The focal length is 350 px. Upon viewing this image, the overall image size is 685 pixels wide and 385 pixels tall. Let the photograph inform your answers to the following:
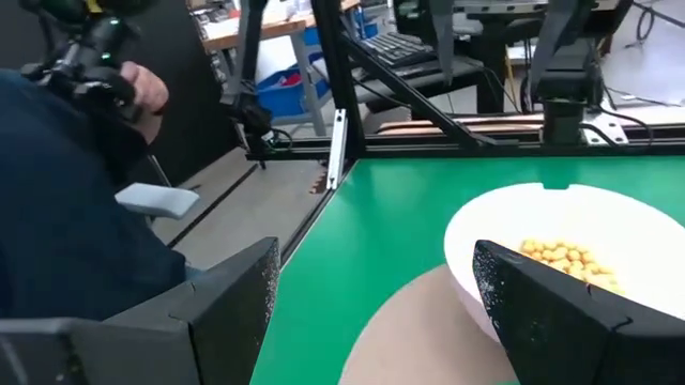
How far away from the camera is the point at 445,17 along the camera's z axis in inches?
11.23

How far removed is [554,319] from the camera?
0.071 meters

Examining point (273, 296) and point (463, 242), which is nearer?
point (273, 296)

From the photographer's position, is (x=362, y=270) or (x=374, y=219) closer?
(x=362, y=270)

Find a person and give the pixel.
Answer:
[64, 193]

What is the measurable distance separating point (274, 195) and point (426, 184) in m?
1.805

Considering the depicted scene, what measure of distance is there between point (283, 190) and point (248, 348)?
2247 mm

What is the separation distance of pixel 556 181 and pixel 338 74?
38.7 centimetres

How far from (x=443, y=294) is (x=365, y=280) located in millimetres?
94

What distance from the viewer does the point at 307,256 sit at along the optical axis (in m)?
0.486

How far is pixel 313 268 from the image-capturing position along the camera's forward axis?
0.462 m

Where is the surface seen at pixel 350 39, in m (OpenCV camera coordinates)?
(0.007, -0.259, 0.572)

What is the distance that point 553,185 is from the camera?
0.502m

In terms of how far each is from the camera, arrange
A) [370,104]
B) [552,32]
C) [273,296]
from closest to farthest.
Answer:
1. [273,296]
2. [552,32]
3. [370,104]

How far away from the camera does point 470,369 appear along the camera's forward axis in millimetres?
306

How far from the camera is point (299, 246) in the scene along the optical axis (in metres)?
0.508

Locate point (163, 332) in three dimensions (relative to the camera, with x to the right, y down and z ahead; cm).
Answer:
(-2.8, 2.1, 5.3)

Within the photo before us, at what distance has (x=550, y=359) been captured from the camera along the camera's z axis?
72mm
